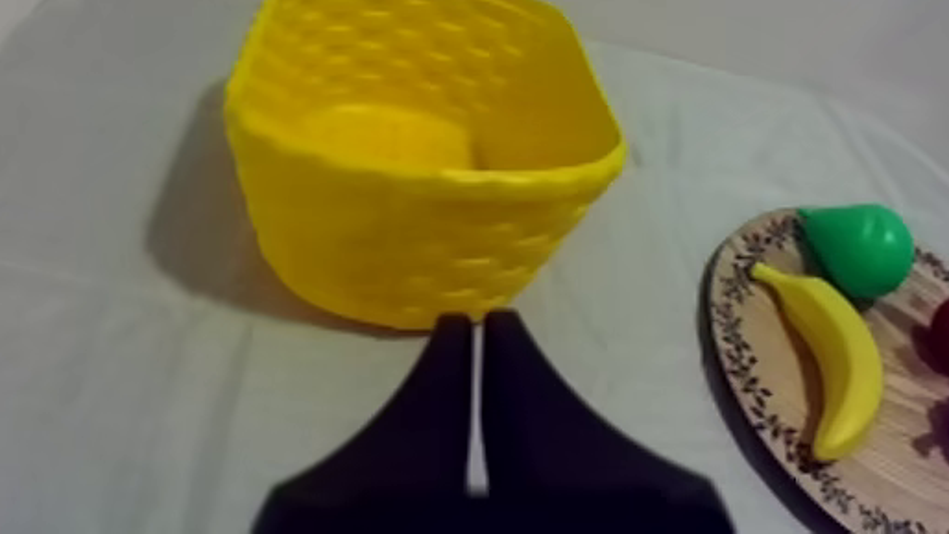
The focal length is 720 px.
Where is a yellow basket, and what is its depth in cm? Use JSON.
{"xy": [423, 130], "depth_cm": 50.9}
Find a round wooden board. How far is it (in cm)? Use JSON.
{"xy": [901, 486], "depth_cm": 32.7}
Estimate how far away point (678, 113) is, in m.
0.619
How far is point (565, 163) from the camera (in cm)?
38.6
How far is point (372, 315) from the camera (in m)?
0.350
